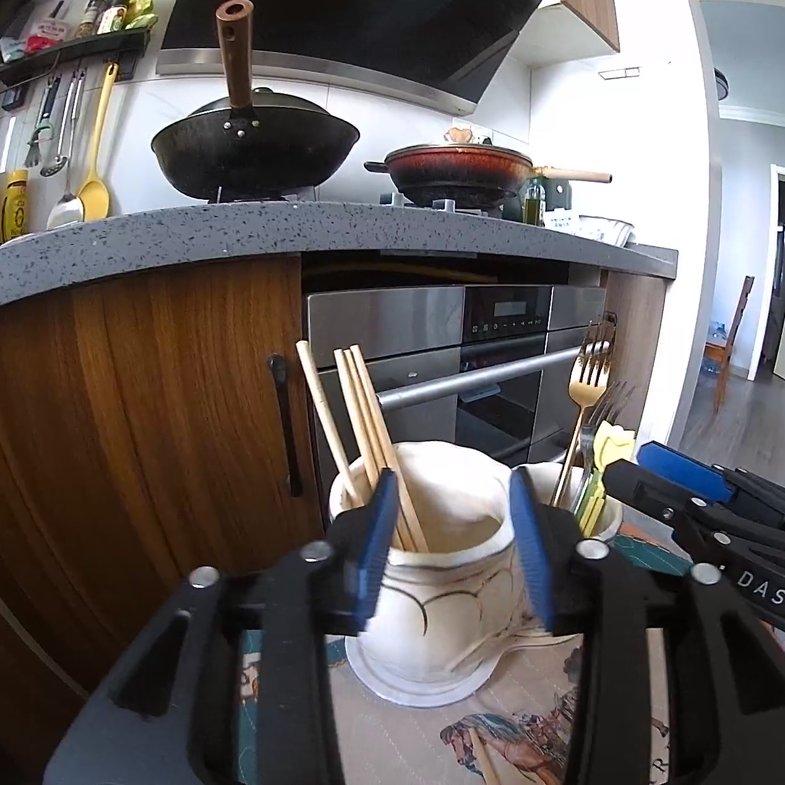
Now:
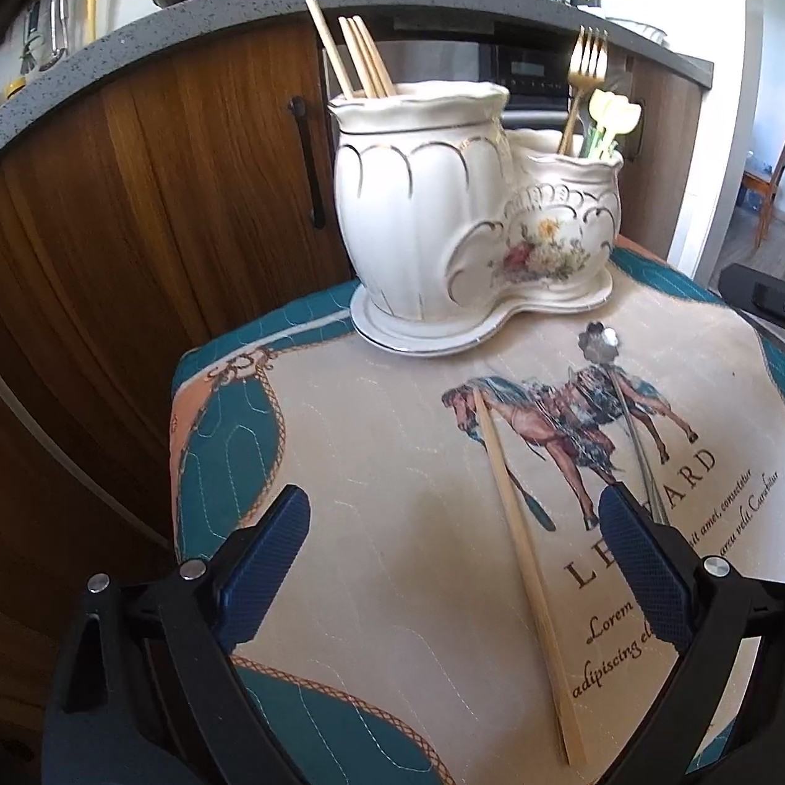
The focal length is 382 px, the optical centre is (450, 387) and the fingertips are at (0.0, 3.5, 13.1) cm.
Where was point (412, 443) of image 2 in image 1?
[417, 777]
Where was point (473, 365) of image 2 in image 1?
[467, 702]
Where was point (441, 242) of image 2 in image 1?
[450, 656]
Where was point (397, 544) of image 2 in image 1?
out of view
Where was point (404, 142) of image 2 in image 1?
[422, 592]
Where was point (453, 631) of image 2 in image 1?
out of view
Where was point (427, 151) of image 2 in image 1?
[444, 600]
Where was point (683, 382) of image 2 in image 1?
[659, 682]
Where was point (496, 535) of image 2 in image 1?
out of view
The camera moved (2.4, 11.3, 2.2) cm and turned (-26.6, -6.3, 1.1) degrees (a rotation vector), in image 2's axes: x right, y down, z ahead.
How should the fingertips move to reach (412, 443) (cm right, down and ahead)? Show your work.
Match in image 1: (417, 777)
Lens distortion: too large to triangulate
Depth: about 19.3 cm
Right of the camera = (x - centre x) * depth / focal length = (412 - 450) * 19.3 / 382 = -1.9 cm
Down from the camera = (y - centre y) * depth / focal length = (443 - 387) * 19.3 / 382 = 2.8 cm
From the fingertips = (right, down, depth) - fingertips = (-1.9, 2.8, 19.3) - (0.0, 3.5, 13.1) = (-1.9, -0.7, 6.2) cm
Between the fingers? no
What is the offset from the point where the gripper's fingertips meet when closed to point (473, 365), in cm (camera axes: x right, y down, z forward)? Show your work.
Match in image 1: (467, 702)
Lens distortion: too large to triangulate
Depth: about 23.0 cm
Right of the camera = (x - centre x) * depth / focal length = (473 - 450) * 23.0 / 382 = 1.4 cm
Down from the camera = (y - centre y) * depth / focal length = (365 - 387) * 23.0 / 382 = -1.3 cm
From the fingertips = (right, down, depth) - fingertips = (1.4, -1.3, 23.0) - (0.0, 3.5, 13.1) = (1.4, -4.8, 9.9) cm
Between the fingers? no
